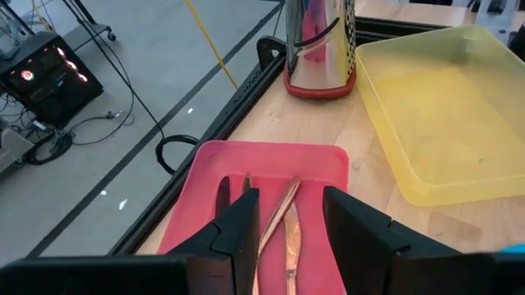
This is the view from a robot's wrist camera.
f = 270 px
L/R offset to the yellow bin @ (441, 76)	Right by 27.6 cm
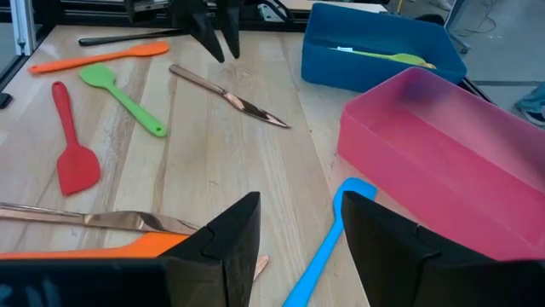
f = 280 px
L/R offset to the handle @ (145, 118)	Left by 18.1 cm
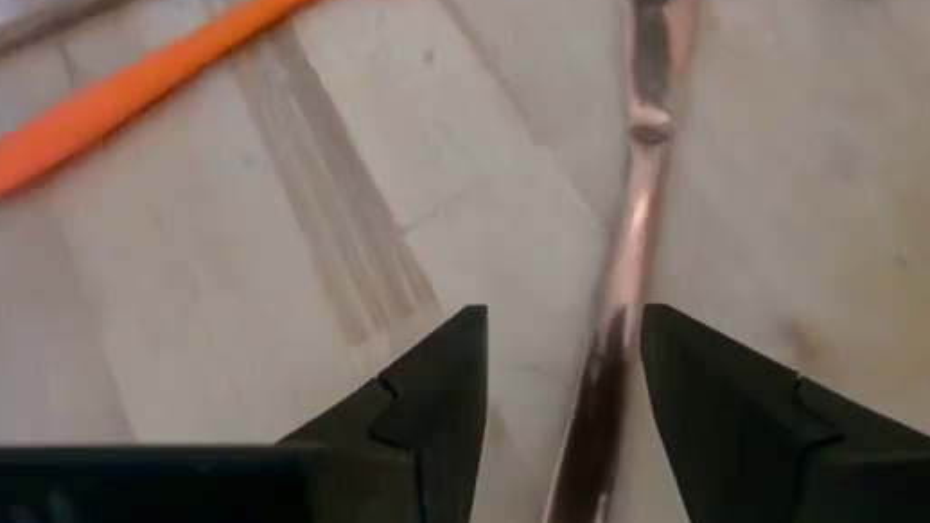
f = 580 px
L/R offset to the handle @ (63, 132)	Left by 15.4 cm
